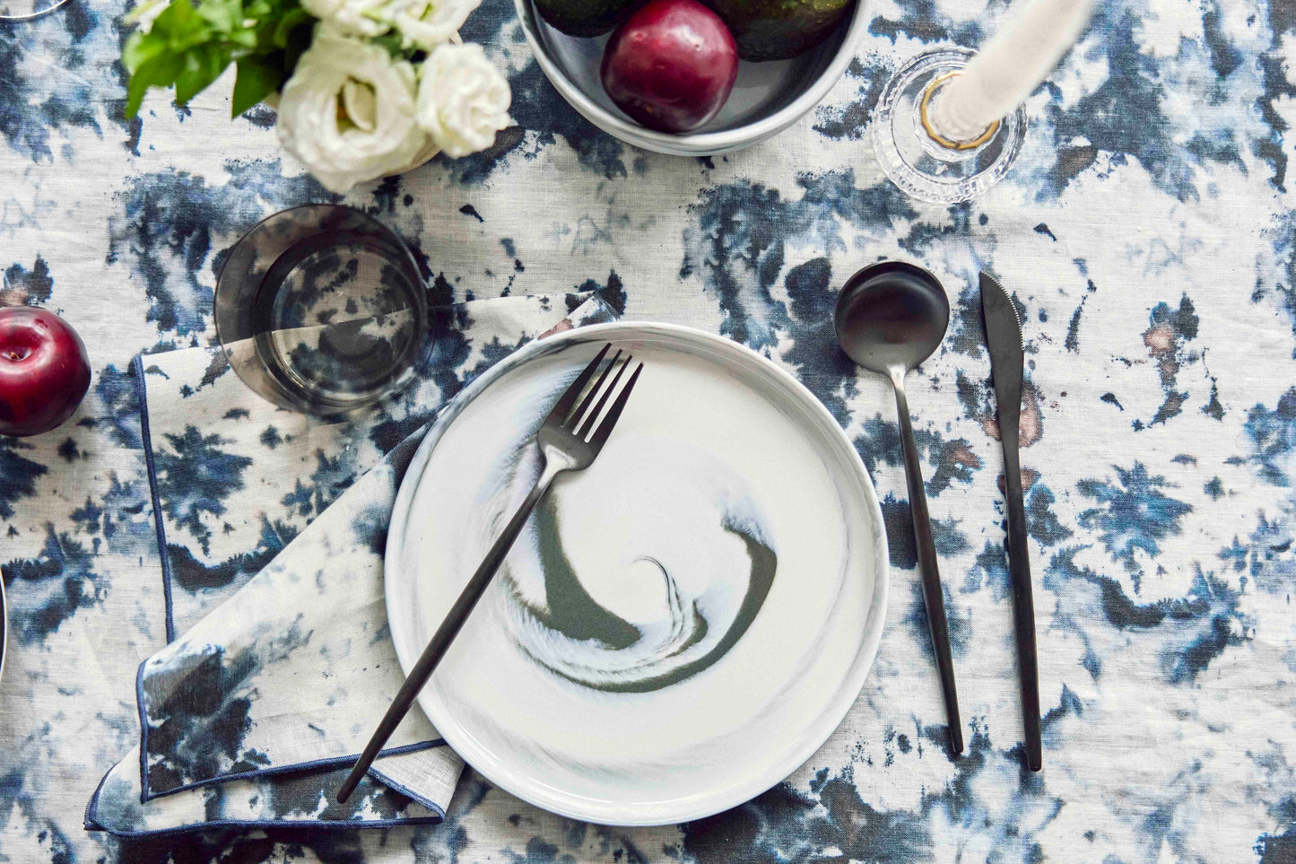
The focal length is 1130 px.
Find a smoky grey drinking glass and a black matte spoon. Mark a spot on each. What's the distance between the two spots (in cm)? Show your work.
Smoky grey drinking glass: pixel (322, 310), depth ≈ 48.3 cm
Black matte spoon: pixel (896, 346), depth ≈ 48.7 cm
Difference across the image ≈ 24.6 cm
Depth difference = 48.7 − 48.3 = 0.4 cm
Total distance = √(difference across the image² + depth difference²) = √(24.6² + 0.4²) = 24.6 cm
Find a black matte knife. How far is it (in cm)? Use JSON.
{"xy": [1013, 486], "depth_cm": 49.1}
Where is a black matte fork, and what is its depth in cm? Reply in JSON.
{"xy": [555, 459], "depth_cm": 47.1}
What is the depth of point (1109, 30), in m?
0.499
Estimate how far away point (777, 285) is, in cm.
49.5
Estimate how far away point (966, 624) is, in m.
0.499
